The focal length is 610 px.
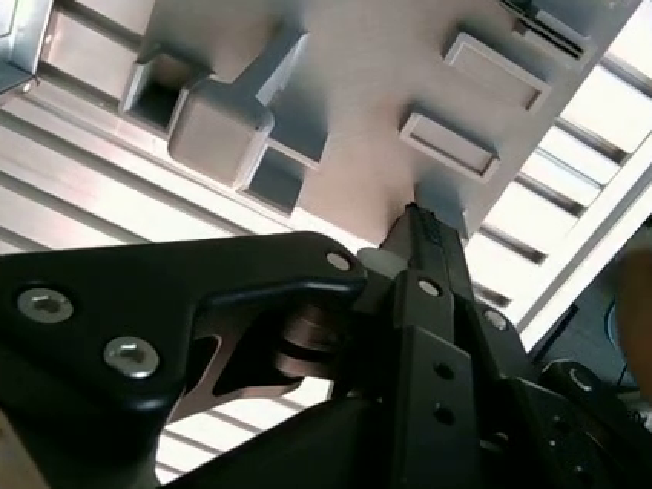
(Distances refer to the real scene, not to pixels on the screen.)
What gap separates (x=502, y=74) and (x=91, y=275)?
280mm

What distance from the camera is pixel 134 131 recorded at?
373mm

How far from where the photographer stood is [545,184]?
362 mm

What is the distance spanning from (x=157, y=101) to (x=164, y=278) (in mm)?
260

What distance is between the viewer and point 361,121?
0.348 meters

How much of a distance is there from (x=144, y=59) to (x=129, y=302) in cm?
25.8

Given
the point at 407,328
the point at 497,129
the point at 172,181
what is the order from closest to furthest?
the point at 407,328
the point at 497,129
the point at 172,181

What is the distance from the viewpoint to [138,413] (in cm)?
7.2

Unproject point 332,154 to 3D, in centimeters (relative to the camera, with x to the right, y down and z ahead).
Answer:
(0.4, -5.2, 35.9)

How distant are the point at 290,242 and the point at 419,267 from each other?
0.035m

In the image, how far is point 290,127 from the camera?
34.3cm

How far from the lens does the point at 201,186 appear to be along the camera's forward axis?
0.386 meters

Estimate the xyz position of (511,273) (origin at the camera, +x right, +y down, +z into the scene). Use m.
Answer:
(0.123, 0.019, 0.393)

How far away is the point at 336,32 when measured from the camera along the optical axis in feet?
1.072

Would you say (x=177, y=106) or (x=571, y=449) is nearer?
(x=571, y=449)

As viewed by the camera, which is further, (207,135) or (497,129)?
(497,129)

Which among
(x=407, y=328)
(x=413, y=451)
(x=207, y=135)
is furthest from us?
(x=207, y=135)

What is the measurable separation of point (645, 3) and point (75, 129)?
1.064 feet

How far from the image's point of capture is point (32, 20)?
33.8 cm

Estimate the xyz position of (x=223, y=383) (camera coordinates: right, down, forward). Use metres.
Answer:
(-0.018, 0.025, 0.109)

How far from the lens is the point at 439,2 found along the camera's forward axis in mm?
313

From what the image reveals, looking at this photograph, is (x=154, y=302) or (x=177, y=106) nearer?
(x=154, y=302)

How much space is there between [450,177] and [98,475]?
31.0 centimetres
